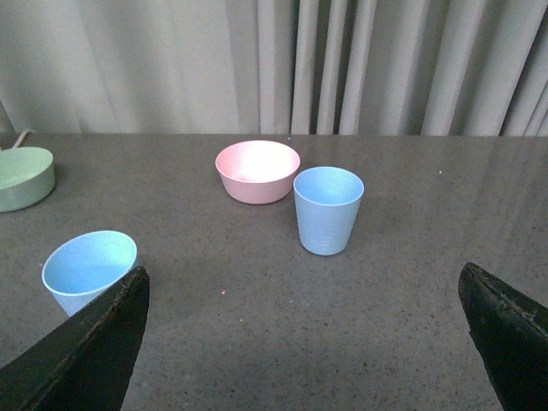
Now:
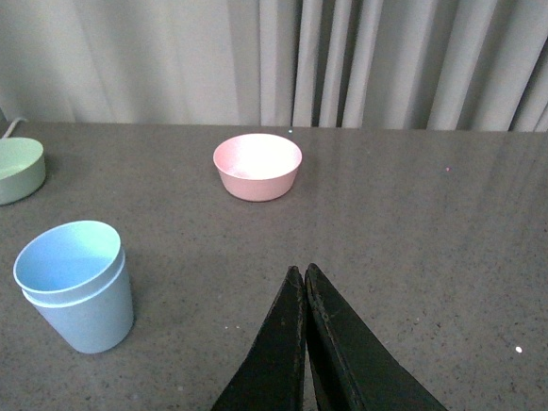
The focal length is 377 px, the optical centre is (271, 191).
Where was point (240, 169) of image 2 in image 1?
[241, 174]
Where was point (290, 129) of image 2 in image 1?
[288, 136]
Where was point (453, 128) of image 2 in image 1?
[445, 134]
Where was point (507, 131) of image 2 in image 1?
[498, 136]
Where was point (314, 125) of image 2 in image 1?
[312, 133]
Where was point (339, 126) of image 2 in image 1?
[335, 133]
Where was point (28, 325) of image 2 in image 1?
[42, 321]
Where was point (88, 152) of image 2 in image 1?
[94, 160]
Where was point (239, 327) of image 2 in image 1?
[242, 320]
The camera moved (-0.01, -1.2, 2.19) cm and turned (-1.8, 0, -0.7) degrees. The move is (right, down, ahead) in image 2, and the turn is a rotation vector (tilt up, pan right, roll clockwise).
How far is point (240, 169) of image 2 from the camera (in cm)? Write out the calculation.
Same point in image 1: (241, 174)
Lens distortion: small
With the camera's turn undone = (241, 174) rotated by (1.8, 0, 0.7) degrees = (241, 162)
Shift in y = 162 - 169 = -7 px, too small to triangulate
Estimated depth: about 56.6 cm
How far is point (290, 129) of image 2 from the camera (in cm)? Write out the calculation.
Same point in image 1: (288, 136)
Lens distortion: small
With the camera's turn undone = (288, 136) rotated by (1.8, 0, 0.7) degrees = (289, 124)
Shift in y = 124 - 129 = -5 px, too small to triangulate
Estimated depth: about 68.8 cm
